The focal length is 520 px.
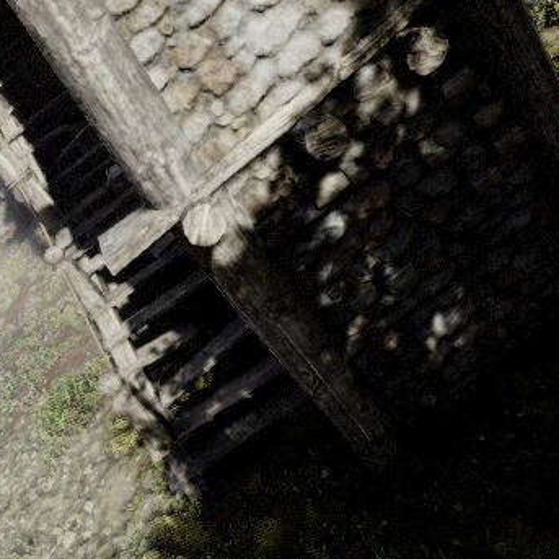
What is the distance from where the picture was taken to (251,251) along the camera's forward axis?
3.91 m

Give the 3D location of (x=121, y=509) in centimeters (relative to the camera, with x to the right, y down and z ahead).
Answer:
(-223, 313, 737)

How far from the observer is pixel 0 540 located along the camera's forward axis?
811 centimetres

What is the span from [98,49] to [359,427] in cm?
384

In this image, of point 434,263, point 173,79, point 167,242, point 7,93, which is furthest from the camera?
point 7,93

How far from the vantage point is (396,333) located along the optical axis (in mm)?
4885

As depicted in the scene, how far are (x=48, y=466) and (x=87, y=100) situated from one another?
24.3 feet

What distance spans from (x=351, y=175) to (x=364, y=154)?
188mm

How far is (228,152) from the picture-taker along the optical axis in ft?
11.9

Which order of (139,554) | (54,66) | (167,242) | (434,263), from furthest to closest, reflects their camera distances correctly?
(167,242), (139,554), (434,263), (54,66)

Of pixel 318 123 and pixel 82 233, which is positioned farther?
pixel 82 233

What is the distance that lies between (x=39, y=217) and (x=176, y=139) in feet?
18.9

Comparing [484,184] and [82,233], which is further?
[82,233]

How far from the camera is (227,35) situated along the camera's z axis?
341 cm

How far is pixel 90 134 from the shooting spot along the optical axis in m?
17.8

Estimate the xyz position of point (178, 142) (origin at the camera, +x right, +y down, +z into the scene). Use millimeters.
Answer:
(-706, -965, 3486)

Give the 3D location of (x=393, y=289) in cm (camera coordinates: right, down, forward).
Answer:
(91, 4, 462)

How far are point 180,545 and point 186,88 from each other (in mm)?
5246

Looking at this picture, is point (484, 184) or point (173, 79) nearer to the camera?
point (173, 79)

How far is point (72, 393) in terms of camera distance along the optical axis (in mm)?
9410

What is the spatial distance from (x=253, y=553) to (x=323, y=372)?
93.8 inches

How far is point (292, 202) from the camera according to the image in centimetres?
403

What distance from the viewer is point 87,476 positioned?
8.16 m
